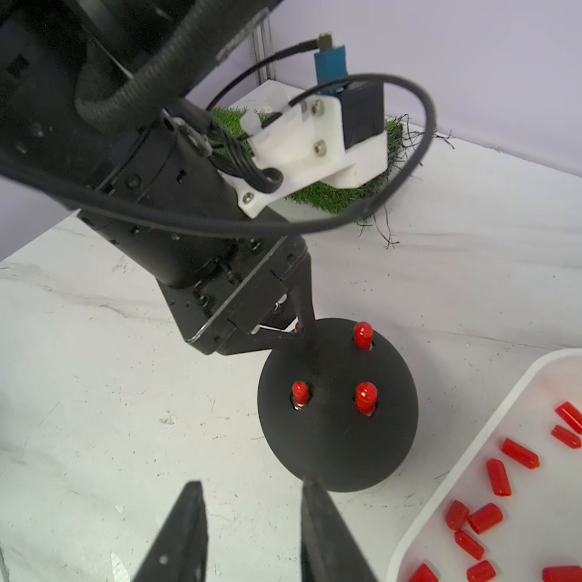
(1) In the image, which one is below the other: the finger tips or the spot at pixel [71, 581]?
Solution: The spot at pixel [71, 581]
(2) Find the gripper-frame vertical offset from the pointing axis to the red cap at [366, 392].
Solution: Down: 56 millimeters
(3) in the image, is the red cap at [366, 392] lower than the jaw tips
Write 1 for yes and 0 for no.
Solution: 0
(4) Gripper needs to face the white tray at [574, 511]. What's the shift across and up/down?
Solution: Right: 233 millimeters, then down: 159 millimeters
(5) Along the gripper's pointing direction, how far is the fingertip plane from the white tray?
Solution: 105 millimeters
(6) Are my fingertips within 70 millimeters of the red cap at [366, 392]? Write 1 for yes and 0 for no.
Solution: 0
